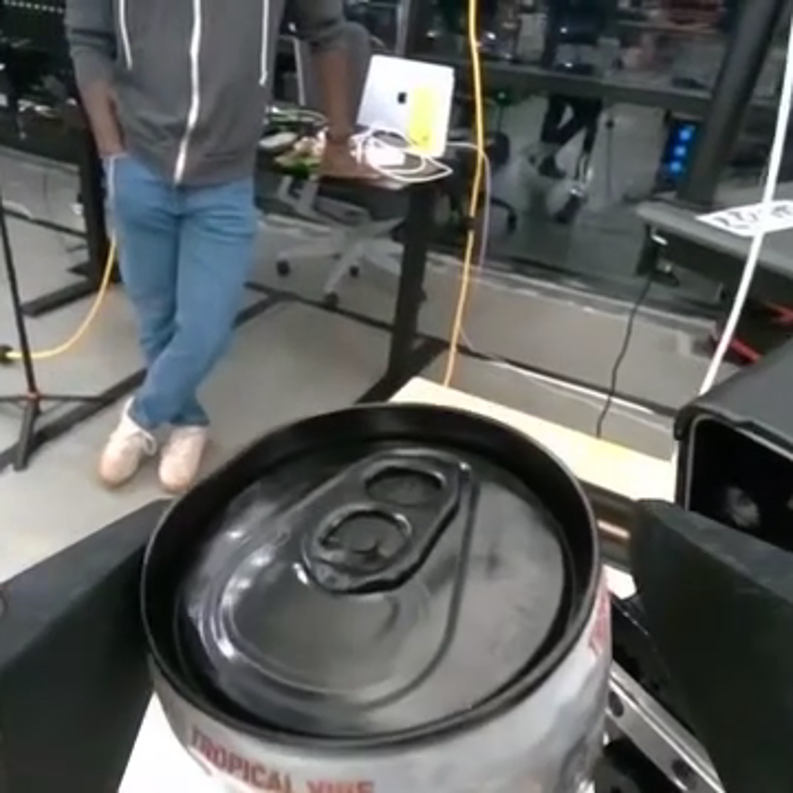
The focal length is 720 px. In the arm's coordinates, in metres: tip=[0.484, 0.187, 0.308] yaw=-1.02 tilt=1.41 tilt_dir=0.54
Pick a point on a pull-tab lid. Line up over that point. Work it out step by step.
Pull-tab lid: pixel (364, 540)
Going straight down, the gripper lands at: (403, 528)
Error right in the image ≈ -0.008 m
Error up in the image ≈ -0.011 m
Image right, in the arm's axes = (cos(yaw), sin(yaw)) = (cos(-1.02), sin(-1.02)) = (0.523, -0.852)
Image up, in the arm's axes = (-sin(yaw), cos(yaw)) = (0.852, 0.523)
Move = error right × image right + error up × image up = -0.008 × (0.523, -0.852) + (-0.011) × (0.852, 0.523) = (-0.014, 0.001) m
Goal = tip + move = (0.484, 0.187) + (-0.014, 0.001) = (0.470, 0.188) m
Distance to move = √((-0.014)² + 0.001²) = 0.014 m
Already lined up (within 0.02 m)? 0.014 < 0.02, so yes
